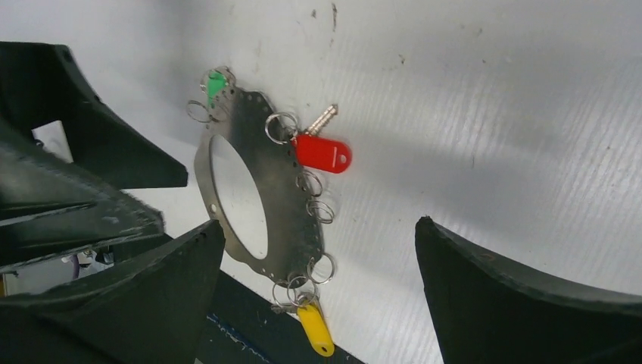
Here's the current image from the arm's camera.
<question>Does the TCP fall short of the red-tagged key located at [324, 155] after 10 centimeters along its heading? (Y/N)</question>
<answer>N</answer>
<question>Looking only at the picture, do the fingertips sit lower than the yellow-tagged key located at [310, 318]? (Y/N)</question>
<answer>N</answer>
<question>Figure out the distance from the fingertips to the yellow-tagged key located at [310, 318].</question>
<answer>~5.5 inches</answer>
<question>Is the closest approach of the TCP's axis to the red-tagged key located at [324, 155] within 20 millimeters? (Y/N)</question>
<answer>N</answer>
